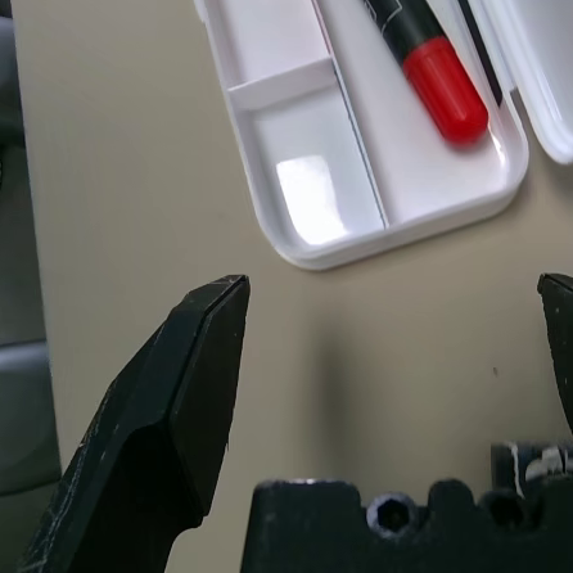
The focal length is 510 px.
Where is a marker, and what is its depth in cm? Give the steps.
Pixel: (406, 21)
Edges: (394, 57), (441, 30)
Size in the image = sqrt((441 - 394)^2 + (57 - 30)^2) = 54 px
Actual size ≈ 1.6 cm
Depth = focal length * actual size / size in the image = 510 * 1.6 / 54 = 15.1 cm
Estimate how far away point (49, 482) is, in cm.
31.2
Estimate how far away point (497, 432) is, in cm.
15.0
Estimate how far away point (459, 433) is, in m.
0.151
